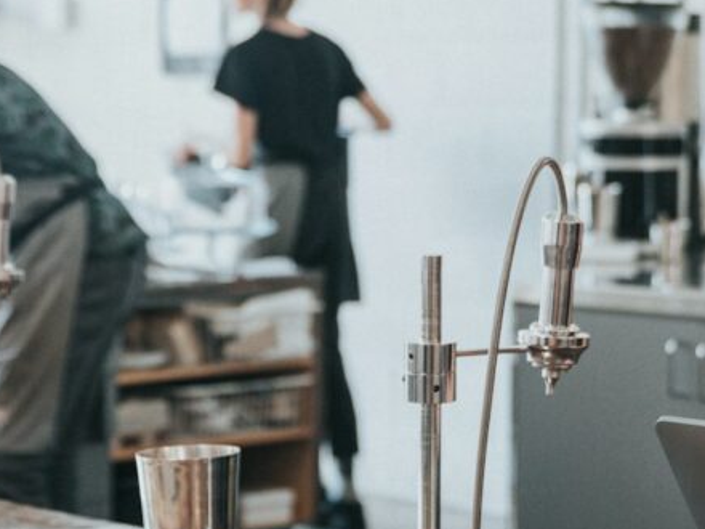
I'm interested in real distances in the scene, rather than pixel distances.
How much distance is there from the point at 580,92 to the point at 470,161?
0.46 m

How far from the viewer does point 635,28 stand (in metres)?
4.81

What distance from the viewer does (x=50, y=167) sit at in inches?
173

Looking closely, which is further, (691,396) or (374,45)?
(374,45)

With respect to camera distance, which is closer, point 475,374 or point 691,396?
point 691,396

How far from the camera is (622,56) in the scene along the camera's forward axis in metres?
4.82

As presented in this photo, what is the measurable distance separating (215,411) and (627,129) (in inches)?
51.6

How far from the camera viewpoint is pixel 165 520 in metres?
1.95

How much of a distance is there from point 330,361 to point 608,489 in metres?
1.90

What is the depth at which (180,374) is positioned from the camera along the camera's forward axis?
519cm

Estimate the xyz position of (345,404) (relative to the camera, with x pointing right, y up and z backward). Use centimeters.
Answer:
(-2, -41, -611)

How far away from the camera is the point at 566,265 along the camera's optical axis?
1768mm

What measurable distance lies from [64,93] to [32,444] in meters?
3.25

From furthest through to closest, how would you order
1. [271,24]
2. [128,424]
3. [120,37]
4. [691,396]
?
[120,37] → [271,24] → [128,424] → [691,396]

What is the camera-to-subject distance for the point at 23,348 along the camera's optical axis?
174 inches

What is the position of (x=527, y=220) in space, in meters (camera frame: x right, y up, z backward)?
(0.52, 0.13, -6.09)

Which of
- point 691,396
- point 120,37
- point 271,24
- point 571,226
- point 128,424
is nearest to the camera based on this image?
point 571,226

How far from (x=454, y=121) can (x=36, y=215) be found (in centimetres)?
224

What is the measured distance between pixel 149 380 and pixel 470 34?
178 centimetres

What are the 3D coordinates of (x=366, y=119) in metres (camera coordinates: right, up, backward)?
(0.04, 0.46, -6.59)

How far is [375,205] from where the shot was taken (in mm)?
6644

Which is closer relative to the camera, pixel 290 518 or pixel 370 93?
pixel 290 518

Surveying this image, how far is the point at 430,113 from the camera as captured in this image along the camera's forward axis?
6.46 metres
